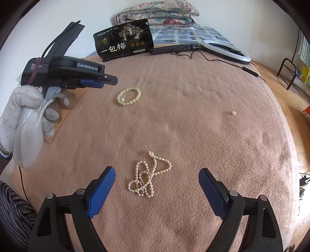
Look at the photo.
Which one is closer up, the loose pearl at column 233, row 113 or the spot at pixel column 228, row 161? The spot at pixel column 228, row 161.
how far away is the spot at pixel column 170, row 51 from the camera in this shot Approximately 37.1 centimetres.
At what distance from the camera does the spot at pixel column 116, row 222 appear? Approximately 13.7 centimetres.
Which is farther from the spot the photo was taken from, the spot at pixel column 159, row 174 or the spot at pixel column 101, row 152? The spot at pixel column 101, row 152.
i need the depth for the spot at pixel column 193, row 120 Approximately 20.9 centimetres.
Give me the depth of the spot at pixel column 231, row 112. Approximately 21.1 centimetres.
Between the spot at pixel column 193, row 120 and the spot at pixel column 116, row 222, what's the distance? Approximately 21.4 centimetres.
